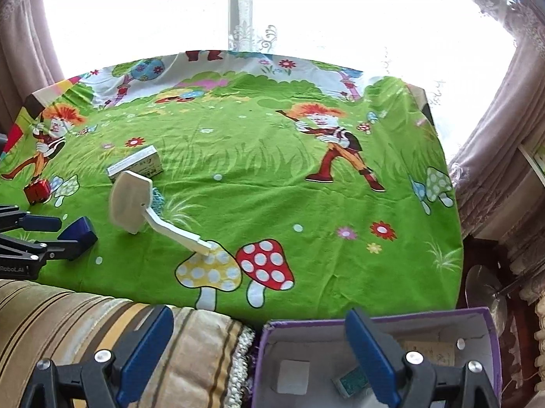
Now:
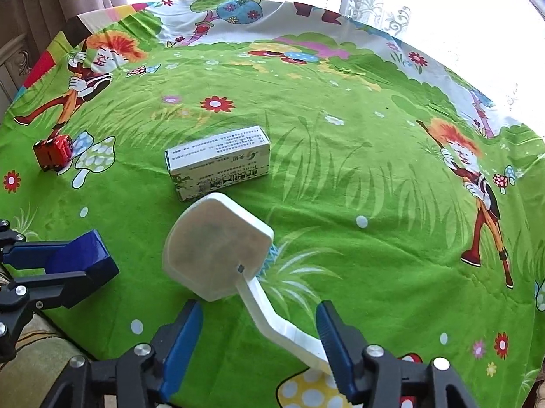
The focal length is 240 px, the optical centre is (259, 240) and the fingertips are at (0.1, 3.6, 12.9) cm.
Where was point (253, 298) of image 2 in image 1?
[150, 217]
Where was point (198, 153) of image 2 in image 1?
[122, 166]
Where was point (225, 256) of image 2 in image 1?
[136, 202]
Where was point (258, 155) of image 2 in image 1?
[153, 159]
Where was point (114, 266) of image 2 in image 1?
[94, 236]
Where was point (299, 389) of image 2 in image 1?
[188, 269]
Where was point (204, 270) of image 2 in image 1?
[129, 215]
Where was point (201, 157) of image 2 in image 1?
[123, 167]
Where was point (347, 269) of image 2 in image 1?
[210, 202]
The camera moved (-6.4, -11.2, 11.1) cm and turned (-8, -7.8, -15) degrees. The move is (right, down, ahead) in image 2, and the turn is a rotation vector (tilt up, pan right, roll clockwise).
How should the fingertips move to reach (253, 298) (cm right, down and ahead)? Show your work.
Same point in image 1: (150, 217)
Lens distortion: too large to triangulate
Depth by eye ≈ 12.0 cm
Right of the camera = (x - centre x) * depth / focal length = (253 - 259) * 12.0 / 240 = -0.3 cm
Down from the camera = (y - centre y) * depth / focal length = (298 - 240) * 12.0 / 240 = 2.9 cm
Offset = (right, down, depth) - fingertips = (-0.3, 2.9, 12.0) - (0.1, 3.6, 12.9) = (-0.4, -0.7, -0.9) cm
Would closing now pinch that exact spot? yes
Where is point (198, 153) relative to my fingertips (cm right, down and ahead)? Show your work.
Same point in image 1: (122, 166)
Lens distortion: too large to triangulate
Depth by eye ≈ 15.2 cm
Right of the camera ≈ -4.2 cm
Down from the camera ≈ -5.9 cm
Offset = (right, down, depth) - fingertips = (-4.2, -5.9, 15.2) - (0.1, 3.6, 12.9) = (-4.3, -9.5, 2.3) cm
Would closing now pinch that exact spot? no
